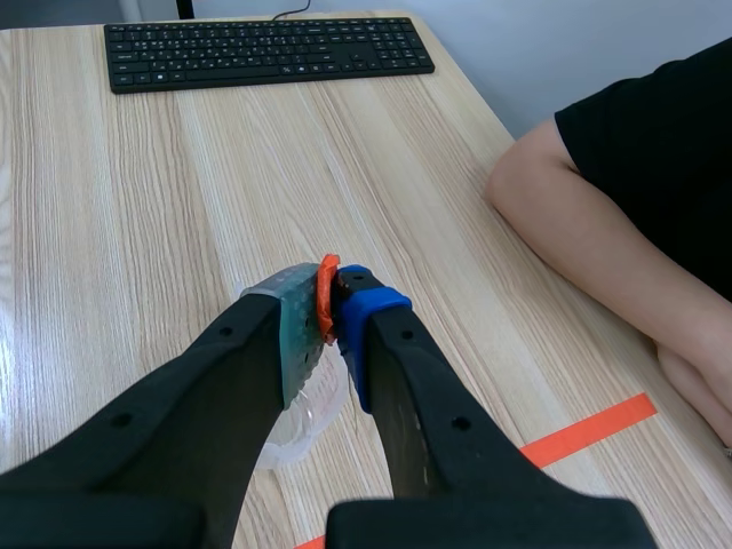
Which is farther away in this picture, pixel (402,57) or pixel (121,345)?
pixel (402,57)
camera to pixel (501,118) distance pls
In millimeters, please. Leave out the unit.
777
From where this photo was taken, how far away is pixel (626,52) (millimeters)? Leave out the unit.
625
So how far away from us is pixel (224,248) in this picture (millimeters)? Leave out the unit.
422
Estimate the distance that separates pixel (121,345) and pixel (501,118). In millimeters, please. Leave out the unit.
682
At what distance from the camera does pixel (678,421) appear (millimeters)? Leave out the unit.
396
